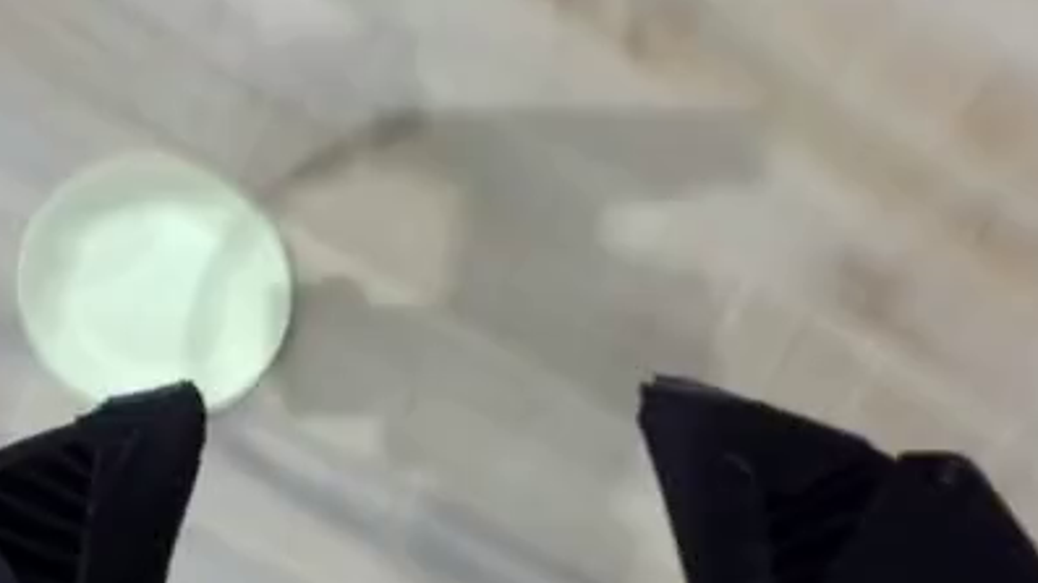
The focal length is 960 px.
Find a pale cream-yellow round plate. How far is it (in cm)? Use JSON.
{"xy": [152, 273], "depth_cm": 41.0}
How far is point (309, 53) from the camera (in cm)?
40.1
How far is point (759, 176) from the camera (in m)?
0.424
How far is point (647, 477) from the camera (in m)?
0.449
